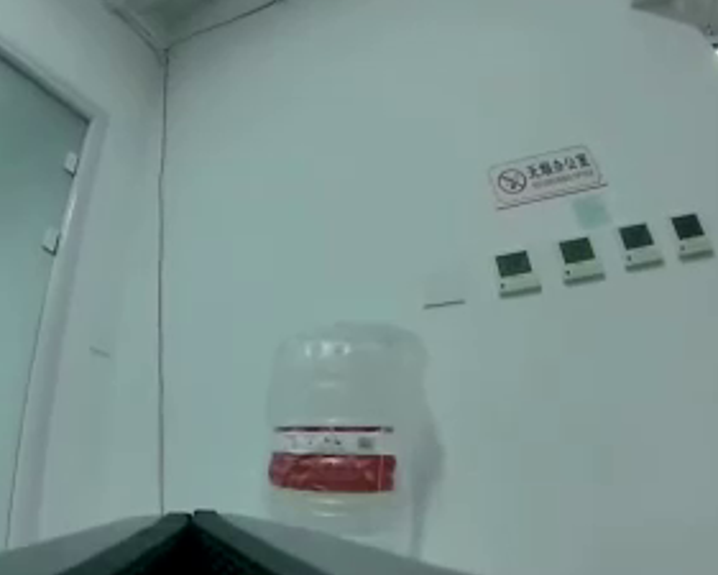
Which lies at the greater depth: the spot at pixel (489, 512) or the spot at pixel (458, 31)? The spot at pixel (458, 31).
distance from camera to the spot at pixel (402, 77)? 1.20 meters.
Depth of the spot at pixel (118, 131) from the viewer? 1.34 meters.
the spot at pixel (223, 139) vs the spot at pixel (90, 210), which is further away The spot at pixel (223, 139).
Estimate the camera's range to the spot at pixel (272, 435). 0.65 meters.
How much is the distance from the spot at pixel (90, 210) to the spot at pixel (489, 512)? 1.44 meters.
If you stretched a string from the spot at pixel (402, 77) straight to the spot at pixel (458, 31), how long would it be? 0.26 meters.
